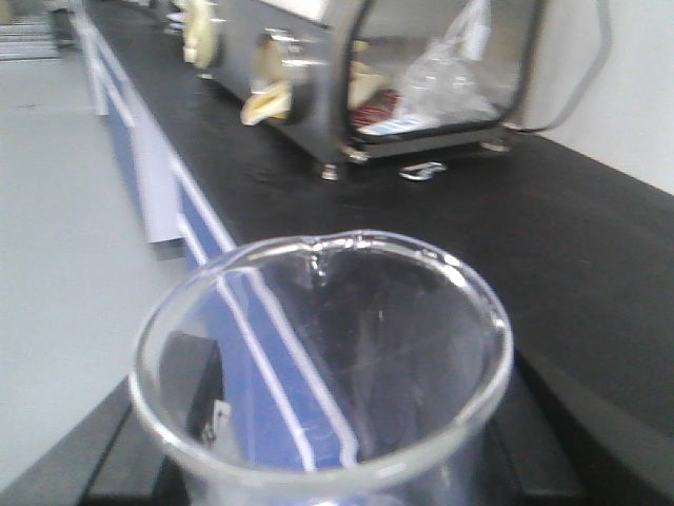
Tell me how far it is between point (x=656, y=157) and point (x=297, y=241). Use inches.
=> About 39.7in.
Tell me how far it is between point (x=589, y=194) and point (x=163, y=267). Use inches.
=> About 59.6in.
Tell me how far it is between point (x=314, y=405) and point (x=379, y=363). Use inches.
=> About 8.6in.
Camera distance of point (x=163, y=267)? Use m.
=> I'd say 1.942m.
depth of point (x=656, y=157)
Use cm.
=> Around 93.6cm.
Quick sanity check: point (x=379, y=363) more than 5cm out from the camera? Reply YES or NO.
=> YES
